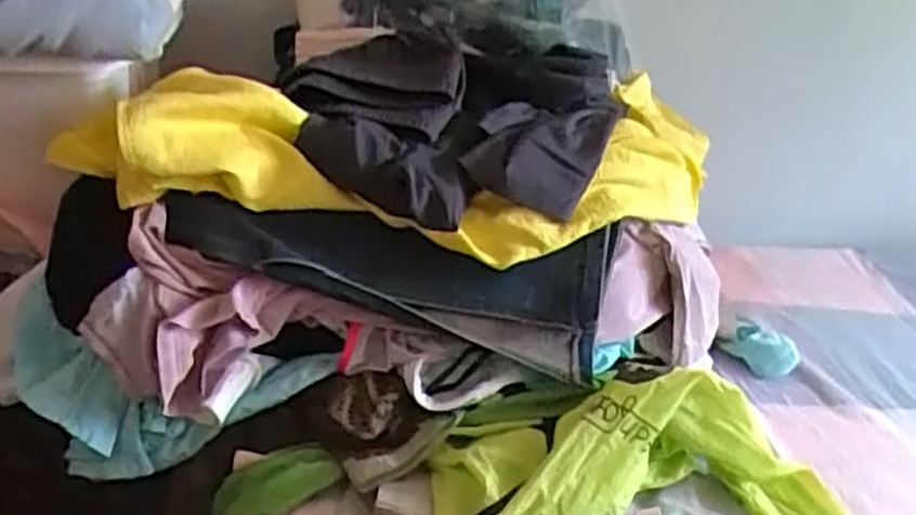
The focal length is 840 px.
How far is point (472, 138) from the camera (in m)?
0.74
